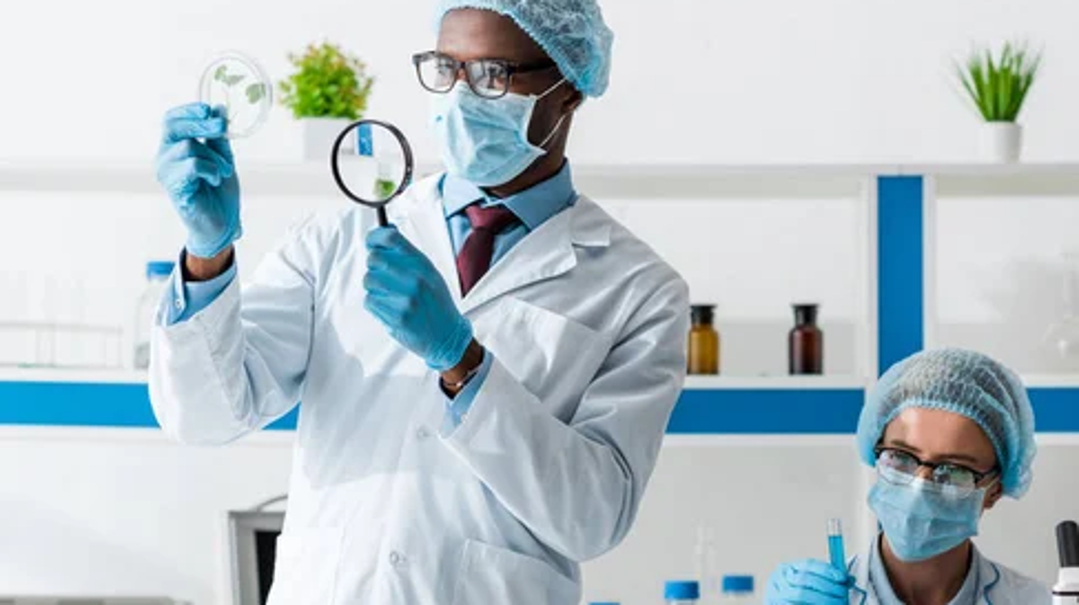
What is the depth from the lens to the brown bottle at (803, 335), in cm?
326.0
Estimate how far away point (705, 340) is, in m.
3.262
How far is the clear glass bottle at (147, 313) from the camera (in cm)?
334.4
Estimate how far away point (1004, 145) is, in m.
3.186
